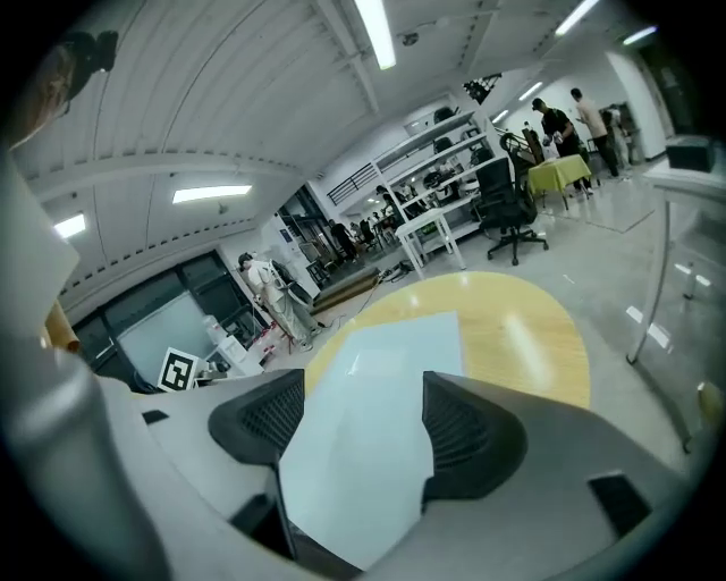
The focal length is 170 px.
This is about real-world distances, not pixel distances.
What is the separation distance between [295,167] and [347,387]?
4.146m

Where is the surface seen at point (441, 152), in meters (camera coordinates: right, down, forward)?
(1.203, -2.043, 2.037)

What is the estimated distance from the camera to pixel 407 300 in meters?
0.501

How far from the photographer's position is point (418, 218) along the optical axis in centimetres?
223.1

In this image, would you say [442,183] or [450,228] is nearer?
[442,183]

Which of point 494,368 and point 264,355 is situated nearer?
point 494,368

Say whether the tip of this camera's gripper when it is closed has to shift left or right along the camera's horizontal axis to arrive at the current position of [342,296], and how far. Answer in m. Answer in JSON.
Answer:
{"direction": "left", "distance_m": 0.399}

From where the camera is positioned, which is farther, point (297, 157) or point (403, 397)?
point (297, 157)

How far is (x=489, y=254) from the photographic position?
1692mm

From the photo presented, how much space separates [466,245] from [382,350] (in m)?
2.789

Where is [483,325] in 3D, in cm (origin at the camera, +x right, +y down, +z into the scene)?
(21.6, 6.4, 26.4)

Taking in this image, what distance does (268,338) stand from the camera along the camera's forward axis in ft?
9.500

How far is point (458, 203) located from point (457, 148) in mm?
882

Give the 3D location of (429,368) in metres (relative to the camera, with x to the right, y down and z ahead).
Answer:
(0.086, 0.101, 0.198)

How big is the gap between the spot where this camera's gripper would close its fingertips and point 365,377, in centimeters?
16.1

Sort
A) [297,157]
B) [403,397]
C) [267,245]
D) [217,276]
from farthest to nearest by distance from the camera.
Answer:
1. [267,245]
2. [217,276]
3. [297,157]
4. [403,397]

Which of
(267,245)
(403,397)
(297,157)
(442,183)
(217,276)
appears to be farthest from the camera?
(267,245)

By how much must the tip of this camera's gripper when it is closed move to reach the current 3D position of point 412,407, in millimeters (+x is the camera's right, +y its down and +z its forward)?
(63, 79, 57)

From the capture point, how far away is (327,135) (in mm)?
2550

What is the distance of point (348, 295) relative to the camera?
3.434m

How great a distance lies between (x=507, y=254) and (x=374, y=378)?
2.151m

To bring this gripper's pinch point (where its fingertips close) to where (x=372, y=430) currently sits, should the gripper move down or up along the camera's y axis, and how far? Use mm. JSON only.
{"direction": "down", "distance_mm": 109}

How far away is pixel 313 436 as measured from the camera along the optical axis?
0.188 metres

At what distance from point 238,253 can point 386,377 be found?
14.567 ft

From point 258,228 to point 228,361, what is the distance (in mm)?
3457

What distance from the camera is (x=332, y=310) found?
3.406m

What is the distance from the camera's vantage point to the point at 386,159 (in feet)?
7.989
